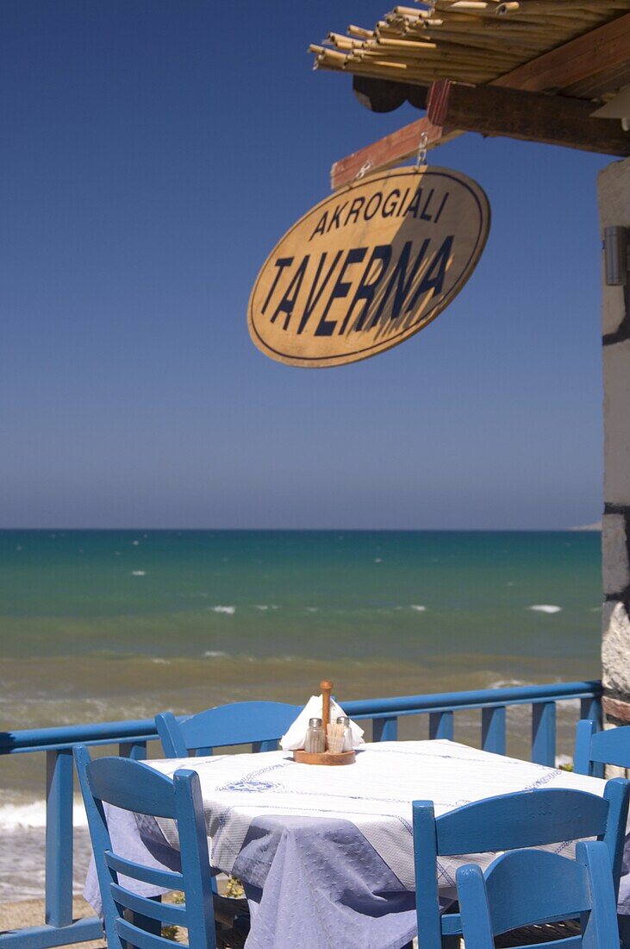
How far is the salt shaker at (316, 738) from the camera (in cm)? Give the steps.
Endpoints: (315, 717), (314, 754)
True span ≈ 9.1 cm
Span in the image = √((315 − 314)² + (754 − 717)²) = 37 px
Focal length ≈ 1140 px
Depth = focal length × true span ÷ span in the image = 1140 × 9.1 ÷ 37 = 280.4 cm
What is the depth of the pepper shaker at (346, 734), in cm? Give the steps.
Endpoints: (342, 716), (347, 752)
True span ≈ 9.0 cm
Span in the image = √((347 − 342)² + (752 − 716)²) = 36 px
Depth = focal length × true span ÷ span in the image = 1140 × 9.0 ÷ 36 = 285.0 cm
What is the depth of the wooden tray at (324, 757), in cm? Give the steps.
Endpoints: (292, 758), (355, 758)
True span ≈ 15.3 cm
Span in the image = 355 − 292 = 63 px
Depth = focal length × true span ÷ span in the image = 1140 × 15.3 ÷ 63 = 276.9 cm
